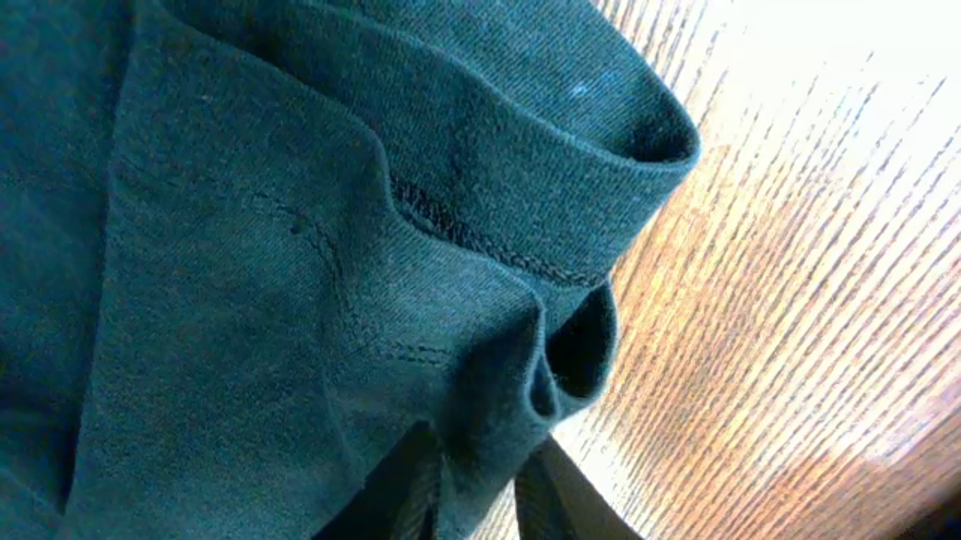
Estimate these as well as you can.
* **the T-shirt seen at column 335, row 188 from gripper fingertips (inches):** 2.2
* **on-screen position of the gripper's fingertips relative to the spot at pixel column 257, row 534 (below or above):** above
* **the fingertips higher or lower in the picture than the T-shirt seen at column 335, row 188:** lower
